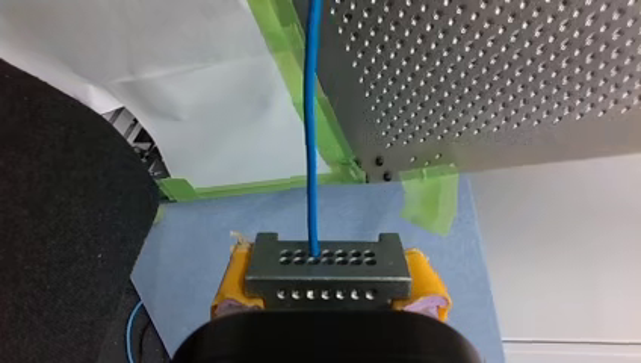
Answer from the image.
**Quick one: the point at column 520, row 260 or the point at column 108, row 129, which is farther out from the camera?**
point at column 520, row 260

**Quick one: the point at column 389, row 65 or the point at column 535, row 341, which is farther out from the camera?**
point at column 535, row 341

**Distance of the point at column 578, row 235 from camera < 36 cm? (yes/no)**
No.

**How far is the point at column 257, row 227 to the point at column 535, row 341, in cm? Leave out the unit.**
58.0

